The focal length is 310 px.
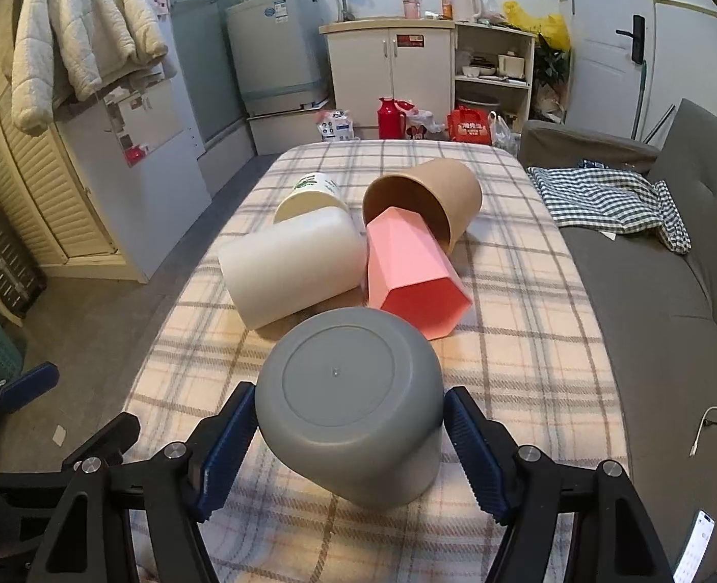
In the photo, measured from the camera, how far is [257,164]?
1.796 meters

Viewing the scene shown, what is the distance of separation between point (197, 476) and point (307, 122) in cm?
198.4

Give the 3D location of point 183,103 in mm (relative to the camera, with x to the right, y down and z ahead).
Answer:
(-855, -946, 1171)

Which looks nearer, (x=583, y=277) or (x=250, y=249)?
(x=250, y=249)

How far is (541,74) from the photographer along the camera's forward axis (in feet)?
4.410

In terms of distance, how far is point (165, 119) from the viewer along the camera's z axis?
1064 mm

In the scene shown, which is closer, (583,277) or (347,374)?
(347,374)

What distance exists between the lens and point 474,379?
0.199m

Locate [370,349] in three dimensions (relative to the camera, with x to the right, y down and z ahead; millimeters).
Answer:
(4, 19, 105)

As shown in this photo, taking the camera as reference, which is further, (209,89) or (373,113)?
(373,113)

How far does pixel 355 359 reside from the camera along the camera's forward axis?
10.3 cm

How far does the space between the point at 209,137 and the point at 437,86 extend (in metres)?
1.326

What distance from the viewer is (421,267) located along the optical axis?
7.54 inches

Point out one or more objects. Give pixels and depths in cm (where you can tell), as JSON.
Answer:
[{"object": "brown cup", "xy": [430, 193]}, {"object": "white cup", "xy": [292, 275], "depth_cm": 21.5}, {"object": "checked cloth", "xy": [613, 198]}, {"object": "phone", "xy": [692, 560]}, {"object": "printed cup", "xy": [313, 193], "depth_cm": 25.4}, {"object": "pink hexagonal cup", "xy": [415, 275], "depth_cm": 18.8}]

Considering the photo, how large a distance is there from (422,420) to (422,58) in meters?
1.905

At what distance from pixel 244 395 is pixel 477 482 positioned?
0.264 ft

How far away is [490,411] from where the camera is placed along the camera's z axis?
0.597ft

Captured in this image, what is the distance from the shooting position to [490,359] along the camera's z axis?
0.684 feet
